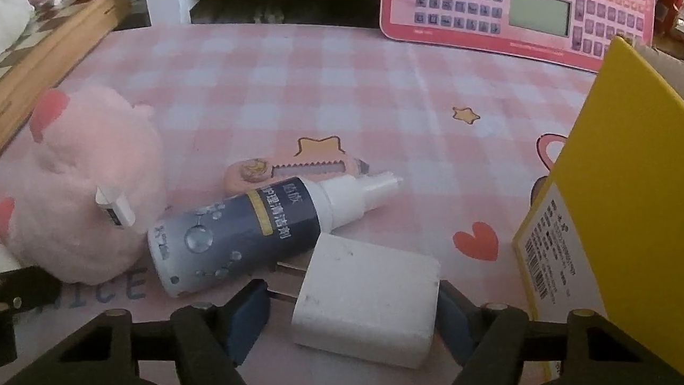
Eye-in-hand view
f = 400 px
Prompt: On a mirror-reversed display of this view, which side of the pink plush @ <93, 140> would the larger white charger block @ <368, 301> show up on, left or right?
Response: Left

Prompt: The arm sets a ruler down so it separates the larger white charger block @ <368, 301> from the pink plush @ <93, 140>. Which side of the ruler is the pink plush @ <93, 140> on in the image, left or right?
Response: Left

